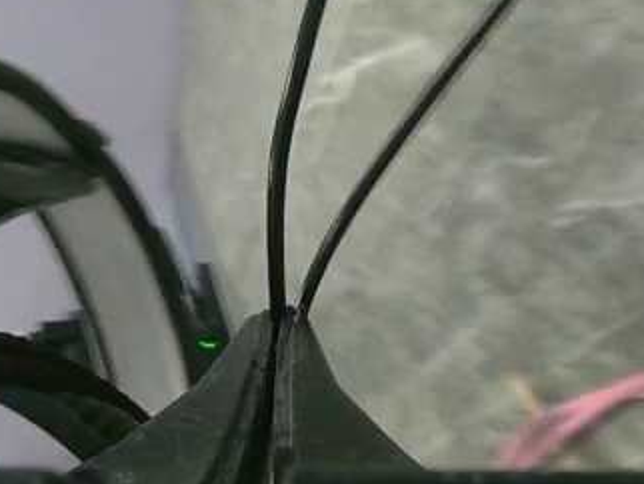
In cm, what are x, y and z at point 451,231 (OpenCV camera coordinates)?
(4.9, -0.4, 30.0)

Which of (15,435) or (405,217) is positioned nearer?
(15,435)

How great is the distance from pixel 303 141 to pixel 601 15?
255mm

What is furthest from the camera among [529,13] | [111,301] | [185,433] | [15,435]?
[111,301]

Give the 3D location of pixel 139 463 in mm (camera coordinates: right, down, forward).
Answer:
(-18, 21, 76)

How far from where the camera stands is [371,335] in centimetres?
37.9

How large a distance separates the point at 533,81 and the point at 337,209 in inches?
6.94

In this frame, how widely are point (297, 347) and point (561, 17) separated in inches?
6.26

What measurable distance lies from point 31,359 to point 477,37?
0.601 ft

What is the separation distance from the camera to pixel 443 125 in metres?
0.301

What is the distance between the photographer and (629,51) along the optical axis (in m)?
0.206

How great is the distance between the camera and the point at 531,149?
0.819 ft

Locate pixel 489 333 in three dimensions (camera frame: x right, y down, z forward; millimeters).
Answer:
(59, 32, 279)

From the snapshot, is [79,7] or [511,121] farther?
[79,7]

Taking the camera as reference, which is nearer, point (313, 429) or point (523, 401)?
point (313, 429)

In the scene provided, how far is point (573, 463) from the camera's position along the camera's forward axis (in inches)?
9.37

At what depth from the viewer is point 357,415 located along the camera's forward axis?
93mm

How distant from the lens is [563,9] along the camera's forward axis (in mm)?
231

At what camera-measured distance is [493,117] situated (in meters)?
0.269

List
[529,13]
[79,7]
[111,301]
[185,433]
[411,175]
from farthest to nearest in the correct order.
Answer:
[79,7], [411,175], [111,301], [529,13], [185,433]

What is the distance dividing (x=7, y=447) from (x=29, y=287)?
81.2 cm

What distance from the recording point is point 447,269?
0.305 meters

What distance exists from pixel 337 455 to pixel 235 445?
0.011 meters
